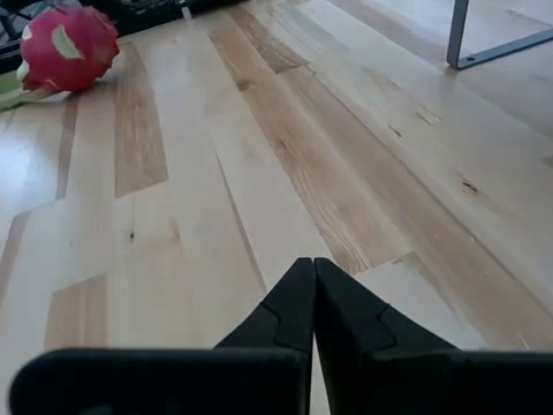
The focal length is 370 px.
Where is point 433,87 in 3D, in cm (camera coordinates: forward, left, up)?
(33.0, -14.0, 10.7)

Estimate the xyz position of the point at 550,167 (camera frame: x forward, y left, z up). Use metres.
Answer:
(0.239, -0.177, 0.026)

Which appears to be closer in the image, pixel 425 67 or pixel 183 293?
pixel 183 293

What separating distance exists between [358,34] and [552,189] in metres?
0.294

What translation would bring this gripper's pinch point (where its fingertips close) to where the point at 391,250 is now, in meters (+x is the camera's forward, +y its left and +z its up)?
(0.110, -0.056, -0.006)

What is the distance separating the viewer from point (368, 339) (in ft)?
0.199

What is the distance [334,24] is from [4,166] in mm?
407

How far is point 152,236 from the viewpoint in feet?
0.868

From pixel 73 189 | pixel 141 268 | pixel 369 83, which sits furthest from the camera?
pixel 369 83

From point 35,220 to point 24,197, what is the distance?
0.041 m

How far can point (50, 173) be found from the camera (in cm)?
35.0

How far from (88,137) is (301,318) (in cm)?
38.5

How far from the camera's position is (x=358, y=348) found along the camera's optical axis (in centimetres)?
6.1

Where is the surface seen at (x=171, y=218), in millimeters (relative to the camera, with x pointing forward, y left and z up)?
(274, 77, -8)

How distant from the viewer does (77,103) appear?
44.9 centimetres

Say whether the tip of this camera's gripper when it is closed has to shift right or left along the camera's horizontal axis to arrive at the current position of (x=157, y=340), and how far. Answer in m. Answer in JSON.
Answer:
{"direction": "left", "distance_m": 0.077}

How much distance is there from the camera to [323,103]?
34.5cm

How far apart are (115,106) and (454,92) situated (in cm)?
35.0

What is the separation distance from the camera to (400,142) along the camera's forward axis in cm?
28.6

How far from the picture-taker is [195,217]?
0.271 meters

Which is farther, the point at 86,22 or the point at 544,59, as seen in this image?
the point at 86,22

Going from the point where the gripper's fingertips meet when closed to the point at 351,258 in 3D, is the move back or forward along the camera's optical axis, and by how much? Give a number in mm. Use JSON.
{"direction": "forward", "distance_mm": 111}

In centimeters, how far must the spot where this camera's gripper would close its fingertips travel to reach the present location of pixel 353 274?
10.9

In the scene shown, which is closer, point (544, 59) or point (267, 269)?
point (267, 269)

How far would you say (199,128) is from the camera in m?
0.355

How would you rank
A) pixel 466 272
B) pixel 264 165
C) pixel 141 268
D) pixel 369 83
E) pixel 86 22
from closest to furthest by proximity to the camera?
1. pixel 466 272
2. pixel 141 268
3. pixel 264 165
4. pixel 369 83
5. pixel 86 22
